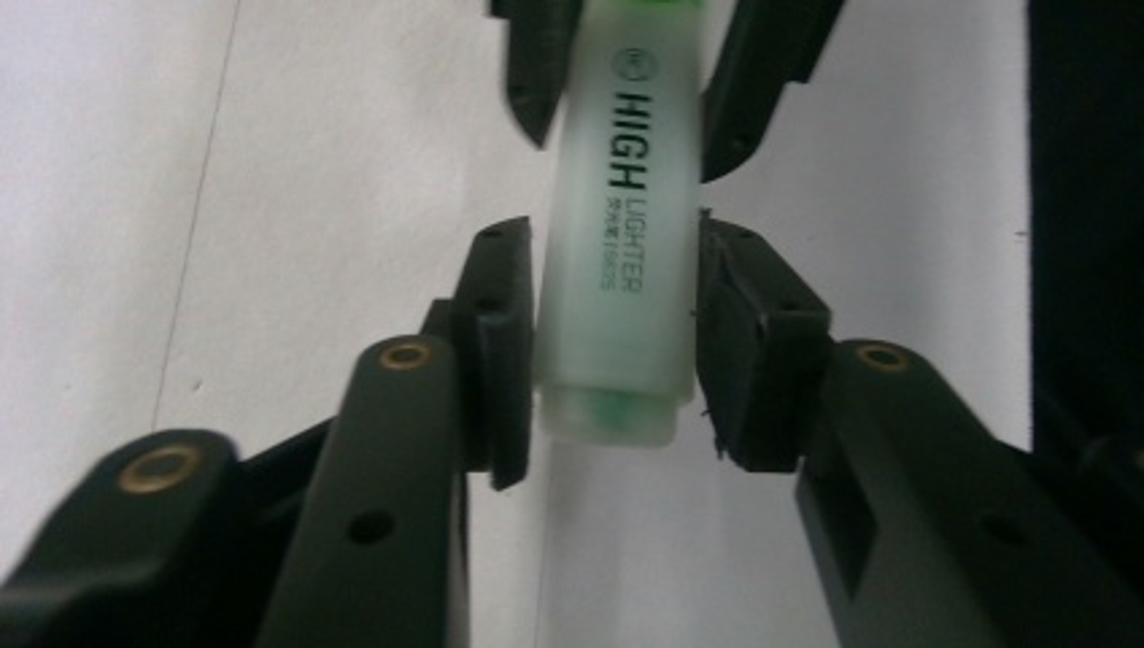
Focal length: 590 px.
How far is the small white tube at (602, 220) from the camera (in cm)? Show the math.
Actual size ≈ 2.3 cm
Opposite edges: (550, 218), (698, 224)
Apparent size = √((698 - 550)² + (224 - 218)²) = 148 px
Distance from the camera = focal length × actual size / apparent size = 590 × 2.3 / 148 = 9.2 cm
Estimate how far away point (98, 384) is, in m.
0.137
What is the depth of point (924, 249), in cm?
13.8
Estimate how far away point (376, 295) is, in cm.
13.8
